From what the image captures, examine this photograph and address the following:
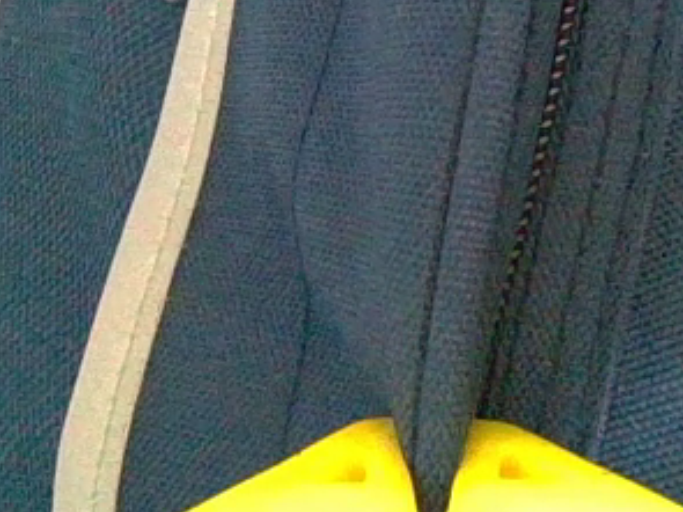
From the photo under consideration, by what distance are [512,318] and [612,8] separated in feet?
0.12

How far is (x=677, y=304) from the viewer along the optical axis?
9.5cm

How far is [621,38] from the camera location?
0.313 ft

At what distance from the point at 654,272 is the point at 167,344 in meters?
0.06

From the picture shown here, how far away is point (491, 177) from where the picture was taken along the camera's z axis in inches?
3.44

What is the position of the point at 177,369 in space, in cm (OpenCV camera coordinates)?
(-2.1, 1.4, 12.2)

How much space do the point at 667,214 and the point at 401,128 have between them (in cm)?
3.1

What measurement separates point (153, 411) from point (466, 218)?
55mm

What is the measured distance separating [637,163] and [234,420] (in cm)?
5.9

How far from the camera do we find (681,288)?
0.10 metres

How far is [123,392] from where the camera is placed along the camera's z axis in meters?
0.12

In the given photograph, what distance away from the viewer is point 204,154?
0.400ft

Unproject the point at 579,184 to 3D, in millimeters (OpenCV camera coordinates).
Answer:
(25, -8, 95)

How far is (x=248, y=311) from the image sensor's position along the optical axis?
12.0 centimetres

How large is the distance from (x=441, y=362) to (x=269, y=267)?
0.04 m

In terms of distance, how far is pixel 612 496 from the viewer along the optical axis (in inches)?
2.97

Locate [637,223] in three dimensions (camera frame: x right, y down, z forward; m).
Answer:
(0.032, -0.003, 0.096)

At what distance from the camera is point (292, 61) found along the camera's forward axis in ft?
0.38
